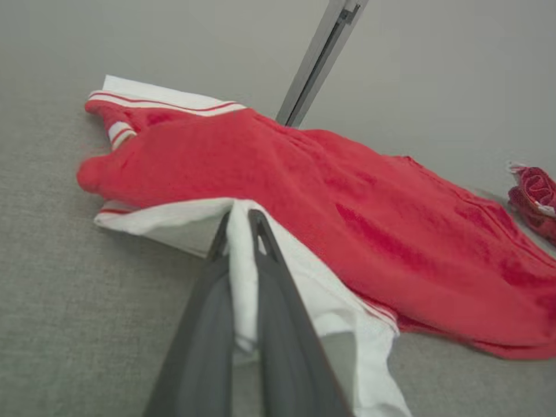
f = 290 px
[request] For this image, is the surface at (292, 53) less than 1100 millimetres away from the camera?
[reply] yes
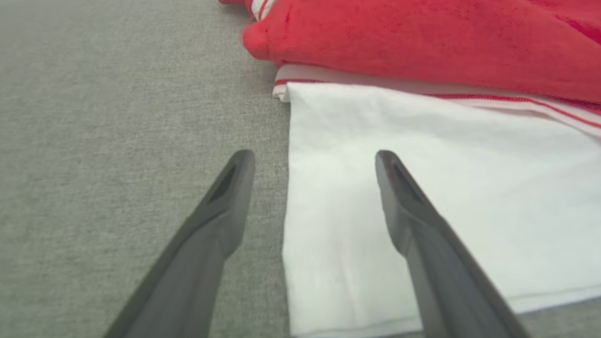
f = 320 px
[request] For this image, is the surface at (206, 137) less than 100 millimetres away from the camera?
[reply] no
